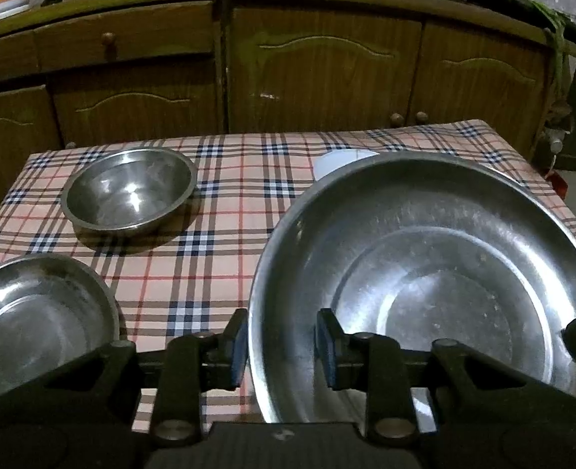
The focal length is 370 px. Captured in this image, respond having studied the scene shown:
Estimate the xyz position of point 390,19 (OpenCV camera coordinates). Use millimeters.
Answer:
(199, -414, 615)

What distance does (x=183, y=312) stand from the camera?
0.350 metres

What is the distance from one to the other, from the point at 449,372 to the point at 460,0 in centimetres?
91.4

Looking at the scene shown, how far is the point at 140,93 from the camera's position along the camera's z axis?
687mm

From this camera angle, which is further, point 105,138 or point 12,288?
point 105,138

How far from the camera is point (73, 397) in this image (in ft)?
0.207

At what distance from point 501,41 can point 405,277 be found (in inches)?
28.69

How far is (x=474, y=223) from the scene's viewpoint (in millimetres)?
217

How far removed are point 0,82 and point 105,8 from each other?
0.321 metres

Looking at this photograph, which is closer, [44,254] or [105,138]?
[44,254]

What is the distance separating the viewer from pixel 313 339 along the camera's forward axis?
0.567 ft

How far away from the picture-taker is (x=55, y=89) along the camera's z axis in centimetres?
64.9

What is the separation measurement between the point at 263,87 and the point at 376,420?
0.719 metres

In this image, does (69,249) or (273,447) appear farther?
(69,249)

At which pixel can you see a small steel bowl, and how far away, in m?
(130, 191), 0.472 m

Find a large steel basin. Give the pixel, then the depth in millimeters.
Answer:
(428, 282), 204 millimeters

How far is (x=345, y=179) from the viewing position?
0.197 meters

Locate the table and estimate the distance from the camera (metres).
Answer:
(237, 171), 0.529 metres

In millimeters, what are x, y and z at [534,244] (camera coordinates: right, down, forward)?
(159, 7, 203)

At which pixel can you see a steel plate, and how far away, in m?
(27, 326), 0.310 m

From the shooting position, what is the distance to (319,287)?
0.613ft
